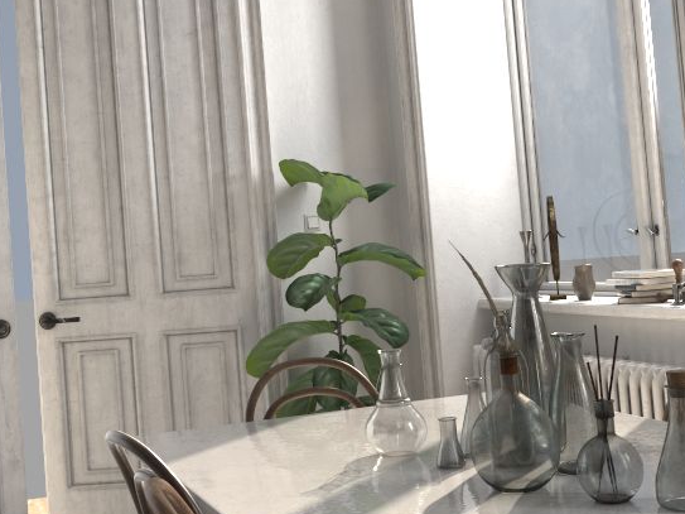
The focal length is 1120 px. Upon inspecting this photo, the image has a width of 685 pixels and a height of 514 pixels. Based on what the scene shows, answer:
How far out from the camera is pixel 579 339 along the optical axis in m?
2.10

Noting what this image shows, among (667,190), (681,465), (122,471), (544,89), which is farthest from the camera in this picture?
(544,89)

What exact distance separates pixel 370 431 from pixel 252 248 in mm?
2794

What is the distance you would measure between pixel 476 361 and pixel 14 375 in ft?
6.51

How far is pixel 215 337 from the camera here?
16.9ft

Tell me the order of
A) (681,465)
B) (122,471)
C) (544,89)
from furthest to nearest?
(544,89), (122,471), (681,465)

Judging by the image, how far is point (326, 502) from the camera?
6.58 feet

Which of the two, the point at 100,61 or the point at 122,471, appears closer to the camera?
the point at 122,471

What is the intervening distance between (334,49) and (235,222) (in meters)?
0.95

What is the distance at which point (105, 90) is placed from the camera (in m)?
5.15

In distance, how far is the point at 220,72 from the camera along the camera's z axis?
16.7 feet

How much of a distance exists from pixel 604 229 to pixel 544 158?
21.1 inches

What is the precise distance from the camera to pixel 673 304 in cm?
386

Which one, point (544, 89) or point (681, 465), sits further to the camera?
point (544, 89)

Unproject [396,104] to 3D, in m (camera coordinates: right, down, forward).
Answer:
(0.25, -0.72, 5.25)

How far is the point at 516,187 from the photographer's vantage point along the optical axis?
516 centimetres

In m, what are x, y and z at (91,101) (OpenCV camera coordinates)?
(-1.17, -0.72, 5.15)

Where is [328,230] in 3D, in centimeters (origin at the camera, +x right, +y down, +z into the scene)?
(-7, -12, 523)

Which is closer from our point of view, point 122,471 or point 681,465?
point 681,465

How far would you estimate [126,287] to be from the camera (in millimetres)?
5152

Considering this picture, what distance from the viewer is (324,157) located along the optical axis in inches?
206

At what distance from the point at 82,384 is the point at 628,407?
8.26 feet

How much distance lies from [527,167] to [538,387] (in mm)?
2970
